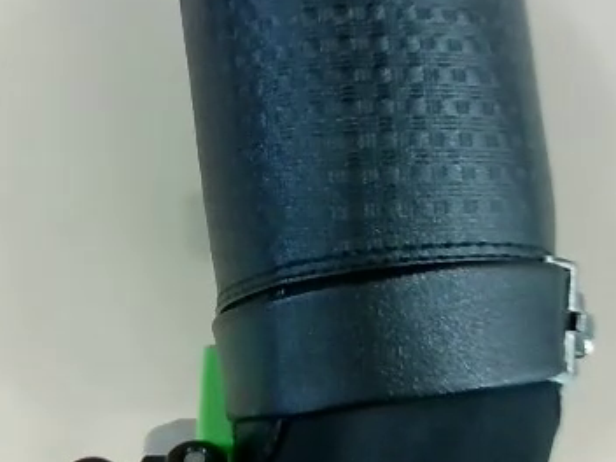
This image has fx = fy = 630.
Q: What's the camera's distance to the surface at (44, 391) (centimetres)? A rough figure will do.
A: 29 cm
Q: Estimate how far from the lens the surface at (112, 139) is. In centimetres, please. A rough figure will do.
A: 24 cm
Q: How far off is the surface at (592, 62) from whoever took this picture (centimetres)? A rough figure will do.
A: 23 cm
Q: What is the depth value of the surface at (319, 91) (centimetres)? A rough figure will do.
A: 9 cm
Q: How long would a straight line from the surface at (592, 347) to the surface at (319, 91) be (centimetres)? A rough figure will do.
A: 24 cm
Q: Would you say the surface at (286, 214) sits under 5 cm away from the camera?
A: no
